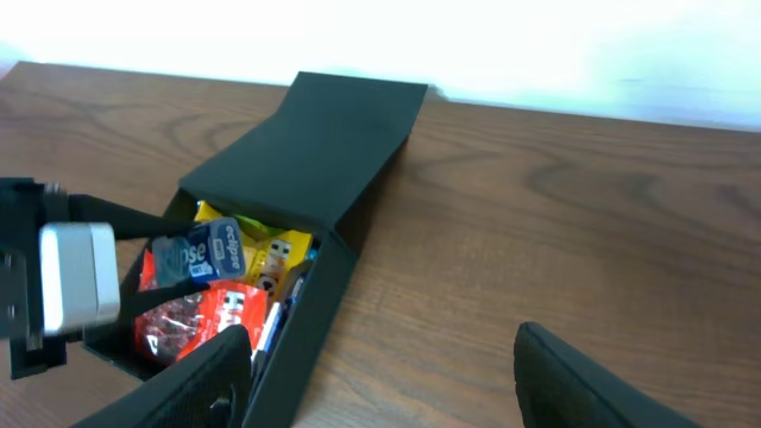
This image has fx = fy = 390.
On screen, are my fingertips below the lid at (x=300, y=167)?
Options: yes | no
yes
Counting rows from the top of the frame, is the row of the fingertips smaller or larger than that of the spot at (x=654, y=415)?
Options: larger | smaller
smaller
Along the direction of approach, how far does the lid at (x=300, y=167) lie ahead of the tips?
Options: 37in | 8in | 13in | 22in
13in
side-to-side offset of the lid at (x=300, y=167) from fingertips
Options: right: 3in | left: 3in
left: 3in
